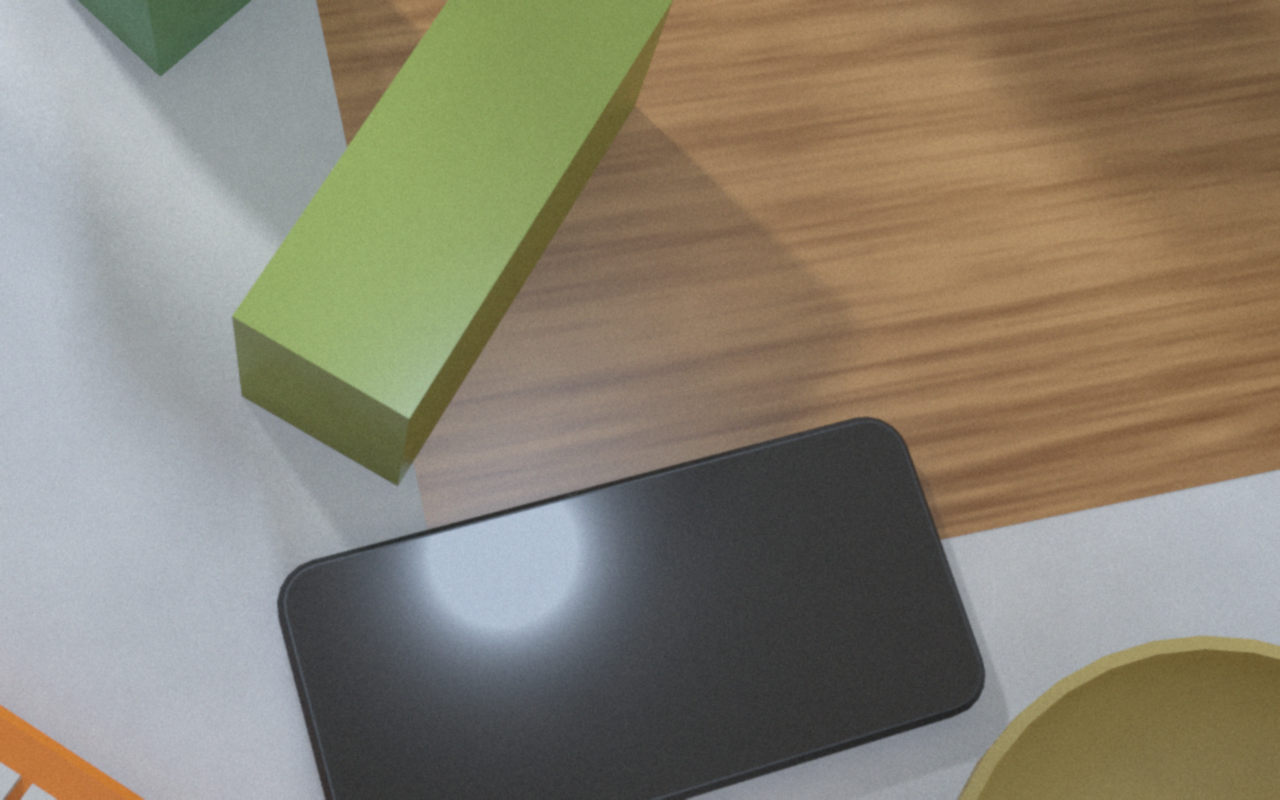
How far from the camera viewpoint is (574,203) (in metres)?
0.457

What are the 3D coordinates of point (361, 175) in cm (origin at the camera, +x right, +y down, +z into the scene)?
(-5.8, -4.7, 39.2)

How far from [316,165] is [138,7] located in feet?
0.180

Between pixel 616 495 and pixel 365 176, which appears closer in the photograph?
pixel 365 176

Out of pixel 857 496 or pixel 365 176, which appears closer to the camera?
pixel 365 176

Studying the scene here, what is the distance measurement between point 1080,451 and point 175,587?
217 mm

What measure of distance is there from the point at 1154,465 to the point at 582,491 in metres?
0.144

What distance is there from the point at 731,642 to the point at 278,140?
161 mm

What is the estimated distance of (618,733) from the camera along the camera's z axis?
41.2 cm

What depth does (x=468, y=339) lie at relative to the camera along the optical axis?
401 mm

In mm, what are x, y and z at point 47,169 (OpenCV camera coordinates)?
(-138, -54, 438)

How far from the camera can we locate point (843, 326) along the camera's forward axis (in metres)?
0.459

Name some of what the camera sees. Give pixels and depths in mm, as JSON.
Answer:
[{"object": "block", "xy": [438, 218], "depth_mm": 392}]

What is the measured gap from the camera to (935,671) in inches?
16.86

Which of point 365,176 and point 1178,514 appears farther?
point 1178,514

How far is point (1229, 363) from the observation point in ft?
1.553

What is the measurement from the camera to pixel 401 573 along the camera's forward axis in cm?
41.5

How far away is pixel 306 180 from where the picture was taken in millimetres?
448
